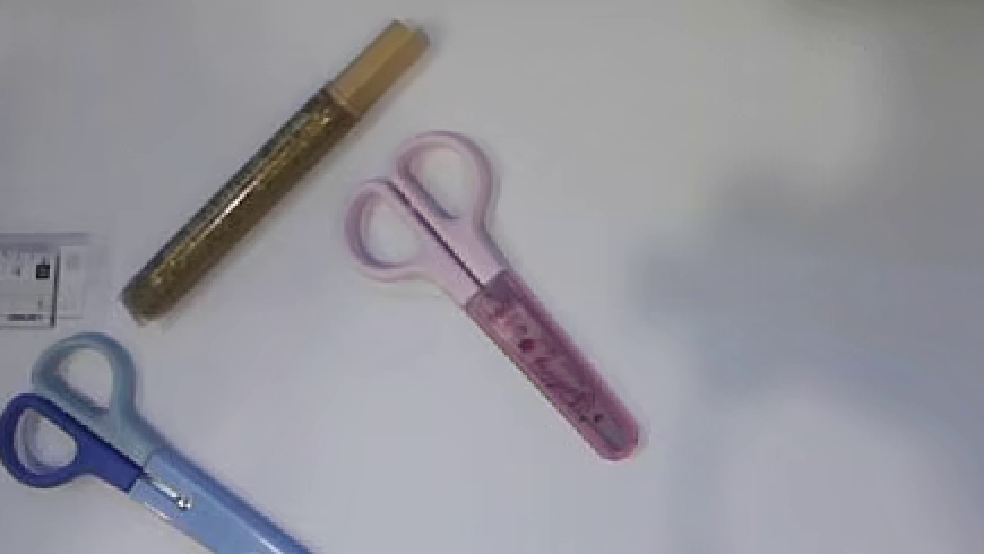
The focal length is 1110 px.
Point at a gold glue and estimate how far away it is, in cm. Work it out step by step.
Pixel: (279, 168)
Edge pixels: (133, 313), (418, 28)
Apparent span = sqrt((418 - 133)**2 + (313 - 28)**2) = 403 px
Real span ~ 13.1 cm
Distance from the camera = focal length * real span / apparent span = 1110 * 13.1 / 403 = 36.1 cm
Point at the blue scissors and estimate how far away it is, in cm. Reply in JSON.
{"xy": [143, 485], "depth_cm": 36.2}
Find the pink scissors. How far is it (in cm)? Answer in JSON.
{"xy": [496, 295], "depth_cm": 34.6}
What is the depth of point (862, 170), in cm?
33.0
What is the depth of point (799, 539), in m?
0.324
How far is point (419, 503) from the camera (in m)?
0.349
